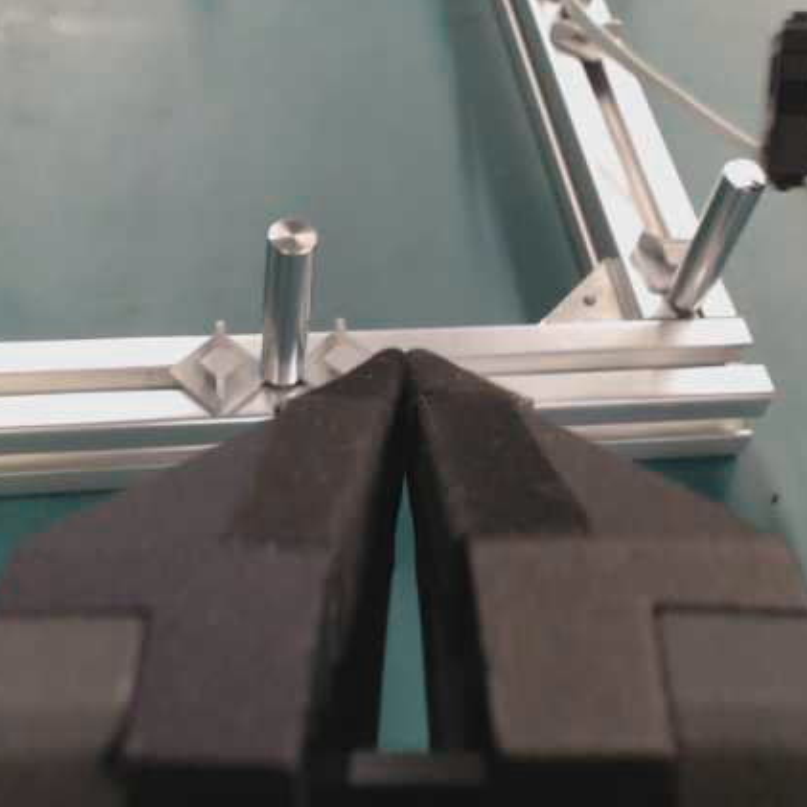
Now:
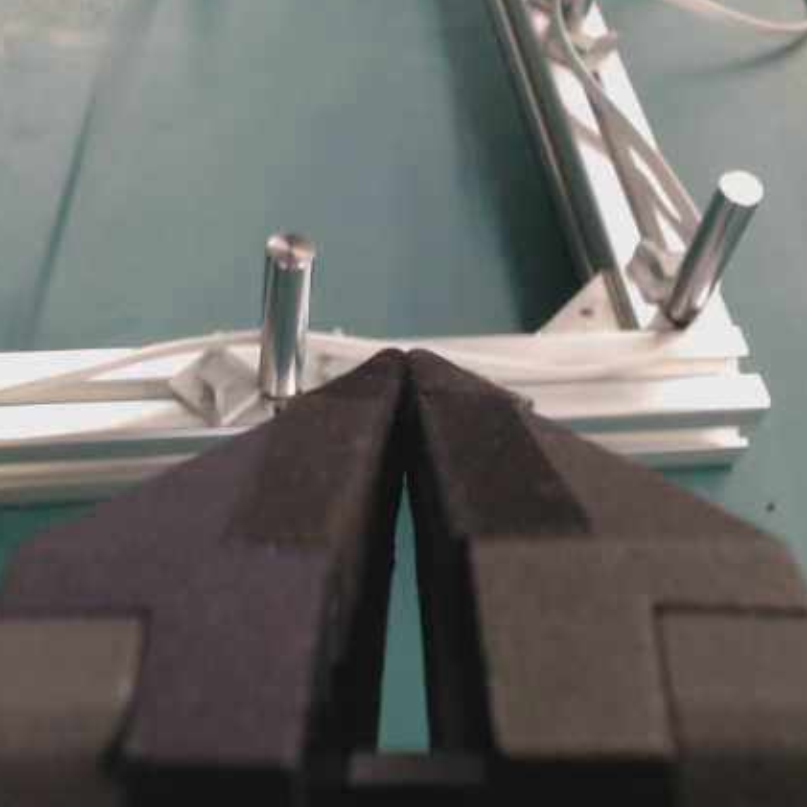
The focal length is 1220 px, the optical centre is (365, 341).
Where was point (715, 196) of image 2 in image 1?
[720, 183]
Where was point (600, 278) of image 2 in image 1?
[604, 267]
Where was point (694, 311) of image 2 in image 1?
[698, 300]
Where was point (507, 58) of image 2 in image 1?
[509, 44]
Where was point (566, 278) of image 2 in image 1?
[569, 267]
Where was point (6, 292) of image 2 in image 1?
[6, 280]
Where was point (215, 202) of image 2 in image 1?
[216, 189]
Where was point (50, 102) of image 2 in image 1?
[50, 88]
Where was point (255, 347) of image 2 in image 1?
[257, 336]
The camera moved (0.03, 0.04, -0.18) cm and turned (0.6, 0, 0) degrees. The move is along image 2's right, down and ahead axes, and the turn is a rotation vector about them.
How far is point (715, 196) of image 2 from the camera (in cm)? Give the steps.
Match in image 1: (720, 183)
Lens distortion: small
Without the rotation = (720, 183) rotated by (-0.6, 0, 0) degrees = (720, 196)
Shift in x = 720 - 715 = 5 px, too small to triangulate
Depth ≈ 32.7 cm
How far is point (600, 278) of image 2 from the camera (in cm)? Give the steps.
Match in image 1: (604, 267)
Lens distortion: small
Without the rotation = (604, 267) rotated by (-0.6, 0, 0) degrees = (604, 280)
Shift in x = 604 - 600 = 4 px, too small to triangulate
Depth ≈ 38.1 cm
